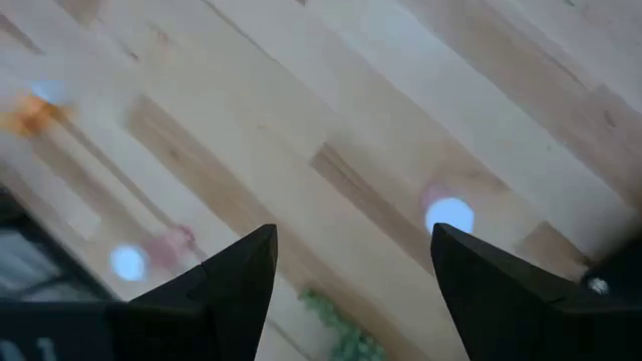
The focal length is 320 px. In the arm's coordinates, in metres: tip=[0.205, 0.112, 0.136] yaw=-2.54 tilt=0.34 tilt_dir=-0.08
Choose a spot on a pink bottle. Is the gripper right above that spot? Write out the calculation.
Pink bottle: pixel (448, 215)
Where the gripper would land: (391, 178)
Offset right in the picture: about 0.046 m
Offset up in the picture: about -0.027 m
Picture right, in the arm's axes = (cos(yaw), sin(yaw)) = (cos(-2.54), sin(-2.54)) = (-0.824, -0.566)
Picture up, in the arm's axes = (-sin(yaw), cos(yaw)) = (0.566, -0.824)
Move = offset right * picture right + offset up * picture up = 0.046 * (-0.824, -0.566) + (-0.027) * (0.566, -0.824) = (-0.053, -0.004) m
Goal = tip + move = (0.205, 0.112) + (-0.053, -0.004) = (0.152, 0.108) m
Distance to move = sqrt((-0.053)^2 + (-0.004)^2) = 0.053 m
Lined up (within 0.02 m)? 0.053 >= 0.02, so no
